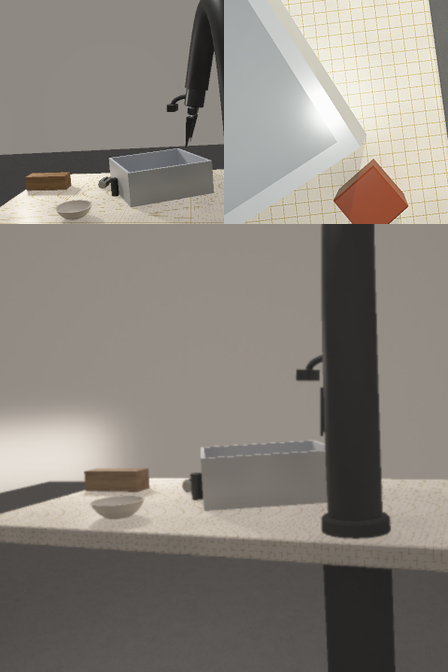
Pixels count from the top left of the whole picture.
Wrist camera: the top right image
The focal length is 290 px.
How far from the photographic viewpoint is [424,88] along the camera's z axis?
0.20 m

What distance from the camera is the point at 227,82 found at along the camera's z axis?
0.22 meters

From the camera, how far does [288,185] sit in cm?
12.2

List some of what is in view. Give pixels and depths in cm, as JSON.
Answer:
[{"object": "cube", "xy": [370, 200], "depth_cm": 17.4}]

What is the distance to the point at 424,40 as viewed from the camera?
0.20 meters

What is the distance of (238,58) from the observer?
0.22 metres

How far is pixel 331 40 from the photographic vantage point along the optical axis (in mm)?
211
